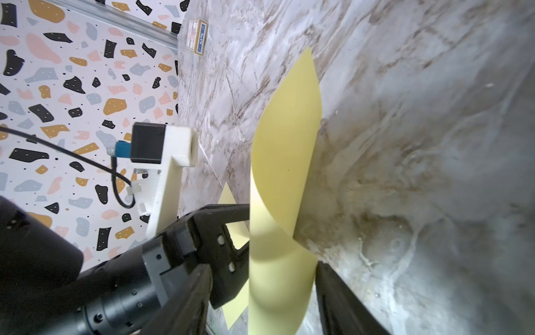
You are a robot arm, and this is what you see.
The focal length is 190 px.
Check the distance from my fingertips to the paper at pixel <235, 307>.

21.8 cm in a straight line.

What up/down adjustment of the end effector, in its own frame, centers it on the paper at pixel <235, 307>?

It's 19.5 cm down in the gripper's frame.

